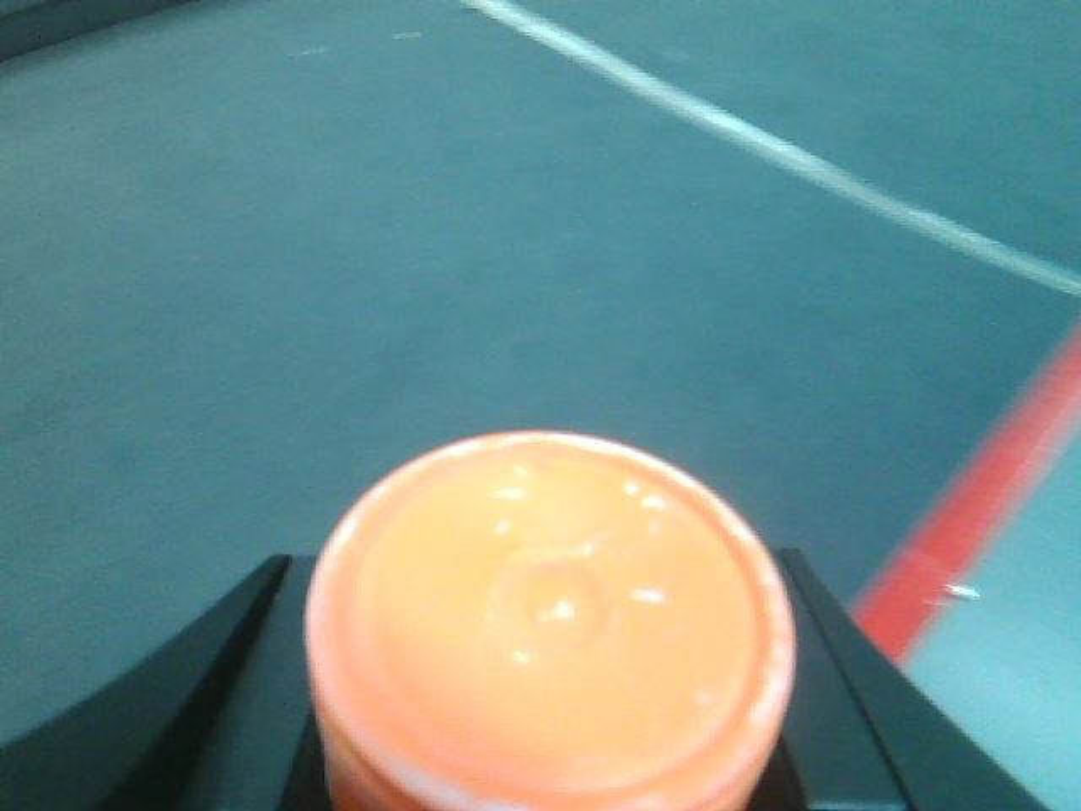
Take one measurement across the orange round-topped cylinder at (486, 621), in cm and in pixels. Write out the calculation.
Actual span ≈ 4.8 cm
Endpoints: (306, 621), (791, 621)
Apparent span = 791 - 306 = 485 px
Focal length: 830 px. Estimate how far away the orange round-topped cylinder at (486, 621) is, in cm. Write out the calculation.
Depth = focal length × actual span / apparent span = 830 × 4.8 / 485 = 8.2 cm
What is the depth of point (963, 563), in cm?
46.1
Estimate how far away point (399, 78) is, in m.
0.861
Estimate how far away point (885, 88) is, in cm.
83.9
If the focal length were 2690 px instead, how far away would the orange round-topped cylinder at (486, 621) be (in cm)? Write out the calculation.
Depth = focal length × actual span / apparent span = 2690 × 4.8 / 485 = 26.6 cm
